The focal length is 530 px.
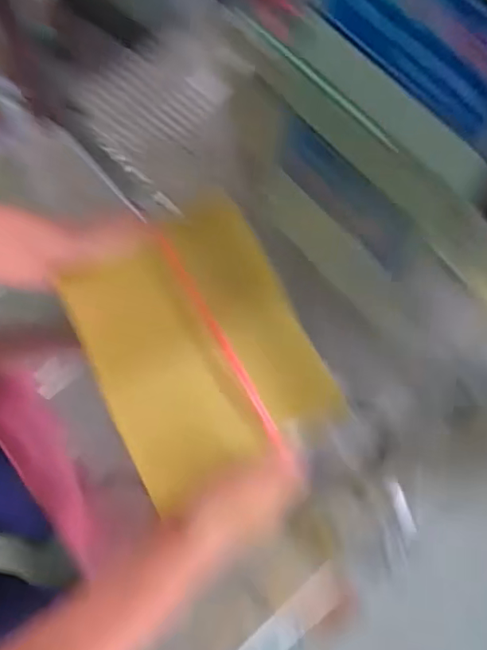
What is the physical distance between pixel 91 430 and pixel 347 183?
0.668 meters

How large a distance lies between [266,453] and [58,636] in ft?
0.585

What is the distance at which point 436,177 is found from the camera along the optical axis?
628mm

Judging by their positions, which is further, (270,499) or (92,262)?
(92,262)

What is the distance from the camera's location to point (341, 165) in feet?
2.383

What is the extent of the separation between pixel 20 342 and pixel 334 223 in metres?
0.469

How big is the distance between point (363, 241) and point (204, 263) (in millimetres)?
393

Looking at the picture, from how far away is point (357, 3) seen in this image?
1.768ft

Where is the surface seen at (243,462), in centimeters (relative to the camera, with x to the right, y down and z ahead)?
(-0.2, 10.1, 38.1)

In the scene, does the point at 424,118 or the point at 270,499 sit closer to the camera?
the point at 270,499

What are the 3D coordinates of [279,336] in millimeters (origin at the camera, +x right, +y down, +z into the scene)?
(27, 11, 433)

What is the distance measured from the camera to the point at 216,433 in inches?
15.36

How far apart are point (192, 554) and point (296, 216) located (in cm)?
60.8

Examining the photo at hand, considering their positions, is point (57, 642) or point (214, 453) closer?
point (57, 642)

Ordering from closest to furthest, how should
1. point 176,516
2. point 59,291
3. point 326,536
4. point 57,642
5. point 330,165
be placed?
point 57,642
point 176,516
point 59,291
point 326,536
point 330,165

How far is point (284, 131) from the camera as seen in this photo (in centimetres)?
77.4

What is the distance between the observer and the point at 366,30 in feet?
1.822

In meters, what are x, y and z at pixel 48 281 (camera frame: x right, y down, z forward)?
(-0.154, -0.032, 0.408)

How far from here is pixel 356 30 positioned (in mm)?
567

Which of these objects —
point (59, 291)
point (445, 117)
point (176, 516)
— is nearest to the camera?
point (176, 516)

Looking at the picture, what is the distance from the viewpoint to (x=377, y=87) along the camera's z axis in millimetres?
596

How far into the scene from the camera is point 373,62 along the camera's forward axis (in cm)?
57.8

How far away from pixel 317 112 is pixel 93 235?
0.391 metres
